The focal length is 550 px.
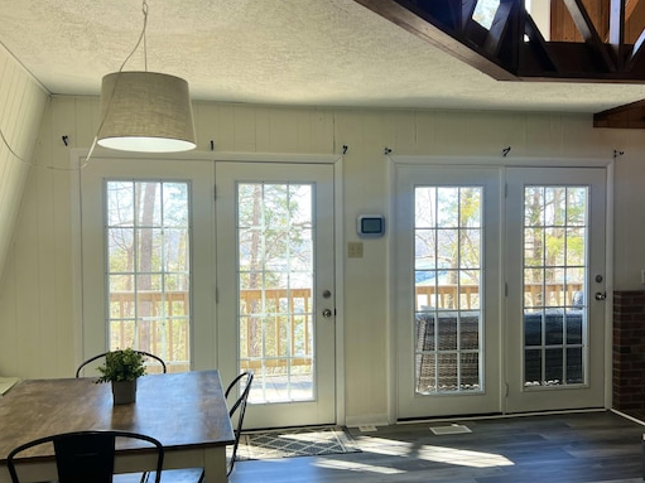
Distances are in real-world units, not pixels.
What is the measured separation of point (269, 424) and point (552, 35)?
3337 millimetres

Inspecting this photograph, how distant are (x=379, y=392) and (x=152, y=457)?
2.65 m

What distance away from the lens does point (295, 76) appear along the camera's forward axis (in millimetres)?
3465

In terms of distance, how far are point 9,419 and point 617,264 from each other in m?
4.42

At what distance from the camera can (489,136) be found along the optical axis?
14.4 feet

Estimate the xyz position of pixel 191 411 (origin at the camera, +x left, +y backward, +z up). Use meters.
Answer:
(0.54, -2.24, -0.70)

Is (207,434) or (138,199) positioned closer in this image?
(207,434)

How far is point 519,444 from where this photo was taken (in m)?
3.75

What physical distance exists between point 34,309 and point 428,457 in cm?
285

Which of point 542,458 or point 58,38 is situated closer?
point 58,38

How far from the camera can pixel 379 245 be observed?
4245mm

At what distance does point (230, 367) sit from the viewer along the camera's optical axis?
4.02 metres

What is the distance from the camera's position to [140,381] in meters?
2.77

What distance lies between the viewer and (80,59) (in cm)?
315

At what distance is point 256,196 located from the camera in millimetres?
4100

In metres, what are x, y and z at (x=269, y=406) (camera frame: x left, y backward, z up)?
(0.40, -4.07, -1.24)

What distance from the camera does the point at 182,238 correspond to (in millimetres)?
3980

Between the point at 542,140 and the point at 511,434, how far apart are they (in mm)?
2319

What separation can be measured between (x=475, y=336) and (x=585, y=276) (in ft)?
3.46

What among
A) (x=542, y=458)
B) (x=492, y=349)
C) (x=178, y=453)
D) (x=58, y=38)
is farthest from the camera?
(x=492, y=349)

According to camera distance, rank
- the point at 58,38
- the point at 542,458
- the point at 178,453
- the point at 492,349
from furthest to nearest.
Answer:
the point at 492,349
the point at 542,458
the point at 58,38
the point at 178,453

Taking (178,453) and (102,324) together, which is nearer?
(178,453)

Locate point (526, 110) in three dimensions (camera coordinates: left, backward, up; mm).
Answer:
(-1618, -4383, 1036)
